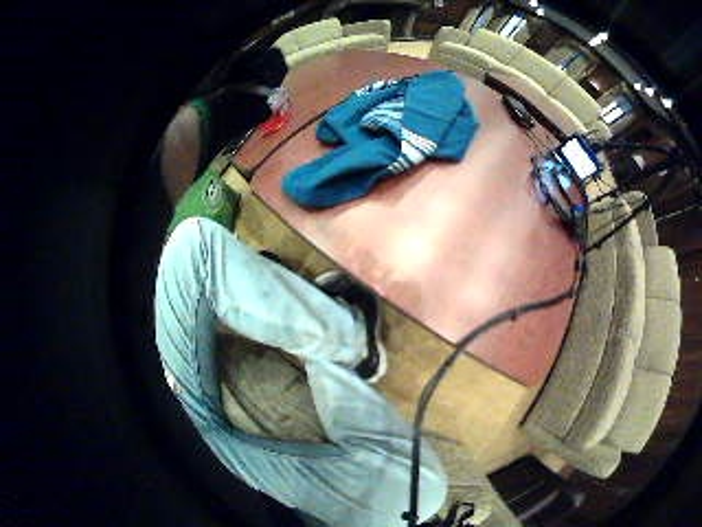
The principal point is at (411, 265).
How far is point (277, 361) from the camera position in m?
0.46

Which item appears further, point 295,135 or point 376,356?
point 376,356

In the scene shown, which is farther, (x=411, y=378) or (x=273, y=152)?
(x=411, y=378)

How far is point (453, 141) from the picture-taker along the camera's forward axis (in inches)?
9.28

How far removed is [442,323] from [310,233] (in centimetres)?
20.2

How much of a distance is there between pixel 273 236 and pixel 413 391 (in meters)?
0.91

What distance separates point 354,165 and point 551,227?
13.94 inches

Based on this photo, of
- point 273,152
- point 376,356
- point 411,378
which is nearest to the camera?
point 273,152

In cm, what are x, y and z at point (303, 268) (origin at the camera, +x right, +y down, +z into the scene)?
(-42.7, 1.2, 62.8)

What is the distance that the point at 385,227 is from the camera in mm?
222

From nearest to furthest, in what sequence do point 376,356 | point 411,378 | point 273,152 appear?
point 273,152 < point 376,356 < point 411,378

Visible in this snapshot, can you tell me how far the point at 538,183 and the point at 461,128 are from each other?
0.597ft

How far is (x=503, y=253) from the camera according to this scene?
24.3cm

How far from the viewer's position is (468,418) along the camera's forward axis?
24.30 inches

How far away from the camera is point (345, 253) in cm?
21.0

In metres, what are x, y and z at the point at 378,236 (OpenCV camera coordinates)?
(-0.042, -0.037, 0.219)

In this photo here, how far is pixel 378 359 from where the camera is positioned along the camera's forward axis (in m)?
0.42

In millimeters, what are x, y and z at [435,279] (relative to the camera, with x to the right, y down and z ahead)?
(29, 17, 222)

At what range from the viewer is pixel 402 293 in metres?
0.21

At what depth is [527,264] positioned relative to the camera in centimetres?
24.9

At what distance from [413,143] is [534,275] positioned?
0.27 m

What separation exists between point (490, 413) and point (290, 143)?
118.9 cm

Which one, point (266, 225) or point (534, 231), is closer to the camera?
point (534, 231)
